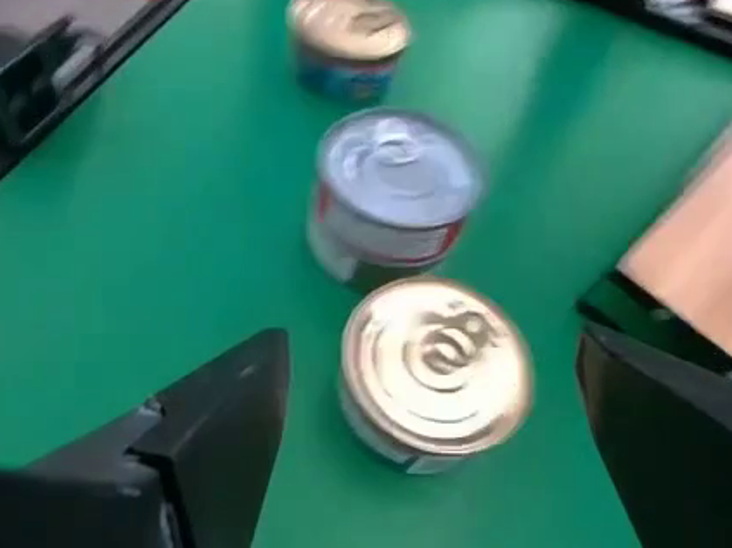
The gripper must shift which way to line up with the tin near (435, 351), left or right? Right
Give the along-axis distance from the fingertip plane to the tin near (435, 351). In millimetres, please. 118 mm
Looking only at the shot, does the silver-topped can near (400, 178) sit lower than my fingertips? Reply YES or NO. NO
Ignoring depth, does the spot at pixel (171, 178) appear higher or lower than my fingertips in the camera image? Higher
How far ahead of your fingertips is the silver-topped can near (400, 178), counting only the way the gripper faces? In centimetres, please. 18.6 cm
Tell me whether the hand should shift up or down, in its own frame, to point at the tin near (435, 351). Down
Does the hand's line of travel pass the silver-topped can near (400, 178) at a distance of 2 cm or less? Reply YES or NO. YES
